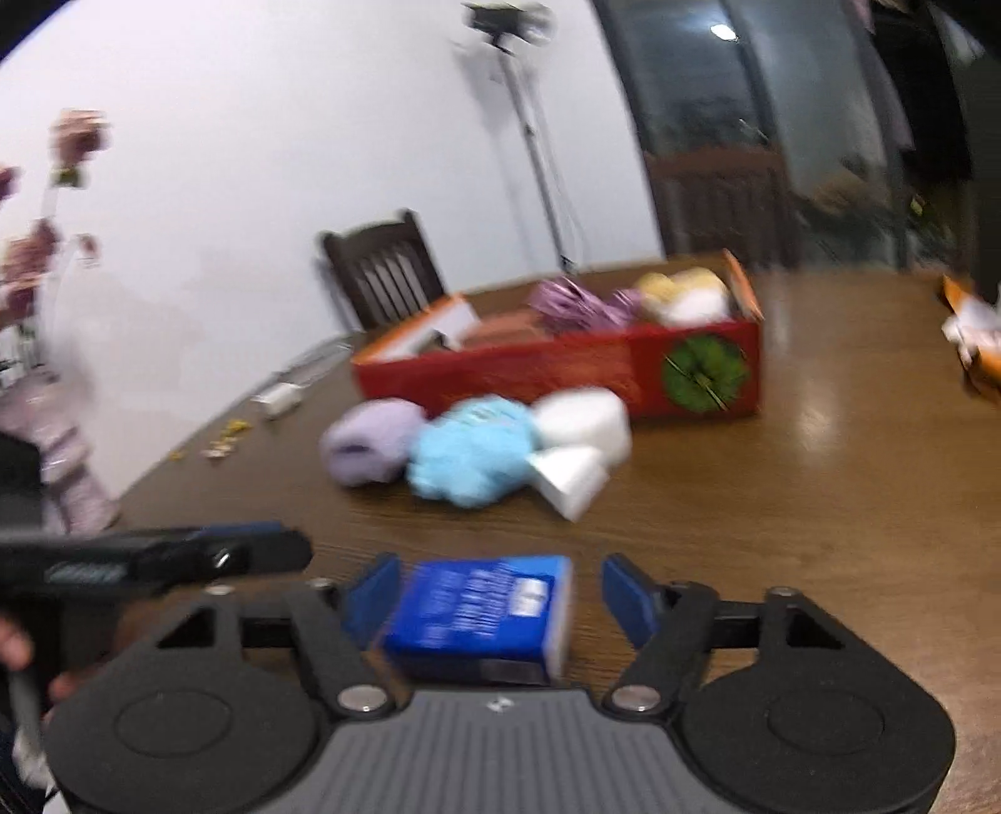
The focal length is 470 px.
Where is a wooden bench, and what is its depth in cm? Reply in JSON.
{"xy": [782, 533], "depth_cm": 19.2}
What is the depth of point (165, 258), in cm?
60.5
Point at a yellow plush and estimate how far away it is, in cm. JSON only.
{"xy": [682, 285], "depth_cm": 40.0}
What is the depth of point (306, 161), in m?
0.875
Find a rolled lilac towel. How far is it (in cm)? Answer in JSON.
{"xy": [370, 442], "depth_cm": 30.0}
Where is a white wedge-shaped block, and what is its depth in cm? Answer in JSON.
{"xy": [570, 479], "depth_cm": 24.8}
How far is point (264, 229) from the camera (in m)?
0.797
